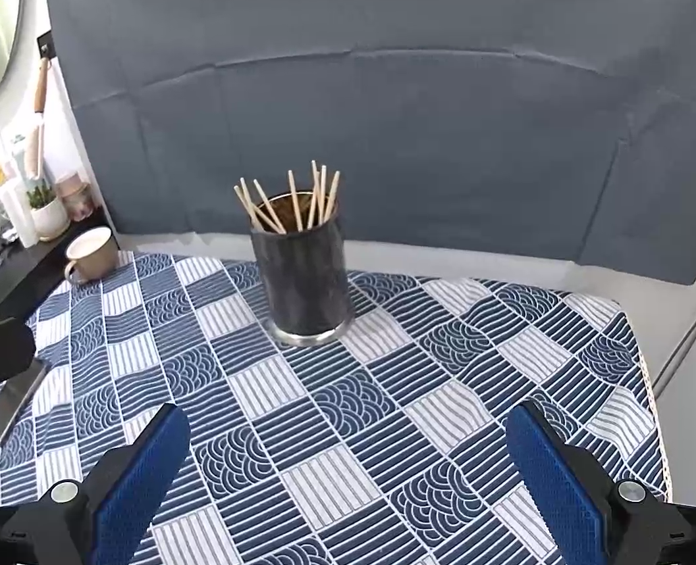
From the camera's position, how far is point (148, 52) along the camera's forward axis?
0.523 meters

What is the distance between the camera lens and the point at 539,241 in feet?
1.865

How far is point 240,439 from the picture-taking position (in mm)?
401

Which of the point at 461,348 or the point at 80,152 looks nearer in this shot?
the point at 461,348

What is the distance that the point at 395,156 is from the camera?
55.1cm

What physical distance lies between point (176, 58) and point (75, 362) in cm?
49.1

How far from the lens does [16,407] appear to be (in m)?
0.419

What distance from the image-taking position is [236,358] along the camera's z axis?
0.494 meters

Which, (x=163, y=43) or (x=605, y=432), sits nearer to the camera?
(x=605, y=432)

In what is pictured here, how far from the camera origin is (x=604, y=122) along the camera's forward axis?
16.85 inches

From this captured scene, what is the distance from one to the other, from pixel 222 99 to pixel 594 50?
528mm

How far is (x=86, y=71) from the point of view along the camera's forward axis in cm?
56.4

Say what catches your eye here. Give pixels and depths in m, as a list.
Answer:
- dark cylindrical holder (303, 283): 0.455 m

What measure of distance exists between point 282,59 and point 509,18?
0.305 meters

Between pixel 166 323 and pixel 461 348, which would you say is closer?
pixel 461 348

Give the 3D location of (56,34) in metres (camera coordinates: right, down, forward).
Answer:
(-0.560, -0.488, 0.520)

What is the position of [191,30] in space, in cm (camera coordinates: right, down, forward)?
(-23.0, -37.8, 48.9)

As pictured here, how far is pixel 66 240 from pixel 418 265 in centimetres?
69.7
